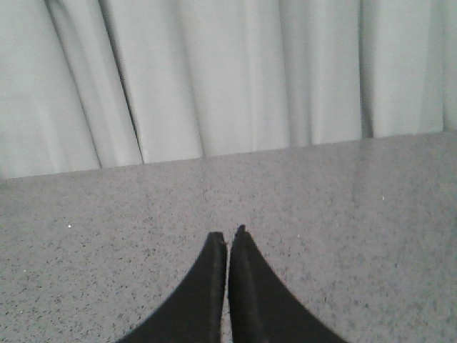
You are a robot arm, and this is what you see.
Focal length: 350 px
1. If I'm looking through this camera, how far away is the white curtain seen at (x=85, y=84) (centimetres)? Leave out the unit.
56.4
